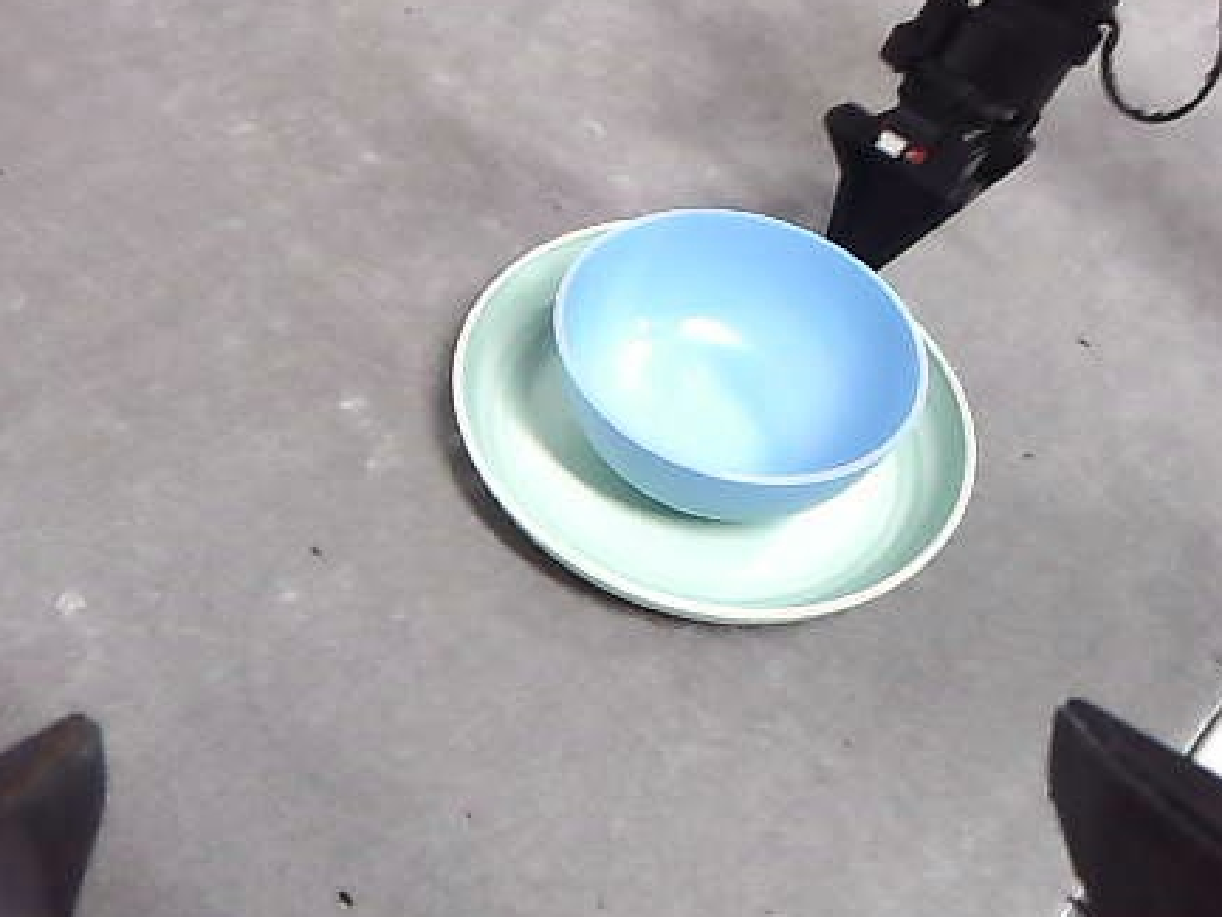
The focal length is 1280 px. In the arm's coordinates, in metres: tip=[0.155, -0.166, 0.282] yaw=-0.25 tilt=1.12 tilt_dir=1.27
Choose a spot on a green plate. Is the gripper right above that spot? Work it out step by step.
Green plate: at (563, 498)
Spot straight below the gripper: below the image
Gap right in the image ≈ 0.015 m
Gap up in the image ≈ 0.243 m
Image right, in the arm's axes = (cos(yaw), sin(yaw)) = (cos(-0.25), sin(-0.25)) = (0.969, -0.247)
Image up, in the arm's axes = (-sin(yaw), cos(yaw)) = (0.247, 0.969)
Move = gap right · image right + gap up · image up = 0.015 · (0.969, -0.247) + 0.243 · (0.247, 0.969) = (0.075, 0.232) m
New position = tip + move = (0.155, -0.166) + (0.075, 0.232) = (0.230, 0.066) m
Length of the move = √(0.075² + 0.232²) = 0.244 m
Lined up (within 0.02 m)? 0.244 ≥ 0.02, so no
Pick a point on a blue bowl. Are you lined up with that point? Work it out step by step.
Blue bowl: at (737, 356)
Spot straight below the gripper: below the image
Gap right in the image ≈ 0.086 m
Gap up in the image ≈ 0.321 m
Image right, in the arm's axes = (cos(yaw), sin(yaw)) = (cos(-0.25), sin(-0.25)) = (0.969, -0.247)
Image up, in the arm's axes = (-sin(yaw), cos(yaw)) = (0.247, 0.969)
Move = gap right · image right + gap up · image up = 0.086 · (0.969, -0.247) + 0.321 · (0.247, 0.969) = (0.163, 0.290) m
New position = tip + move = (0.155, -0.166) + (0.163, 0.290) = (0.318, 0.124) m
Length of the move = √(0.163² + 0.290²) = 0.333 m
Lined up (within 0.02 m)? 0.333 ≥ 0.02, so no
